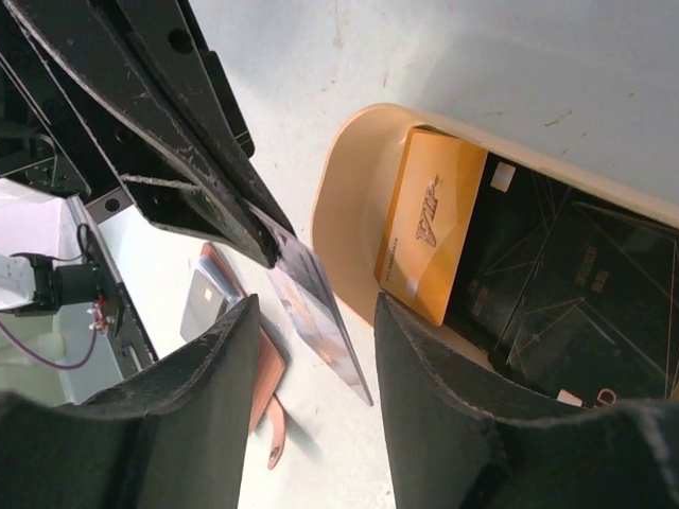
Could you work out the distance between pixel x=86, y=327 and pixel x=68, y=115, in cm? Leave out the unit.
81
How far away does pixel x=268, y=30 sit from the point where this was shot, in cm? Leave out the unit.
34
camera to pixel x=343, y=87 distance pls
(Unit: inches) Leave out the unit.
11
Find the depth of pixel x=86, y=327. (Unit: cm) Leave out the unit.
85
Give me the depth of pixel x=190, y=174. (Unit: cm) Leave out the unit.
15
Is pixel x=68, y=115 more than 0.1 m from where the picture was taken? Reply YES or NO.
YES
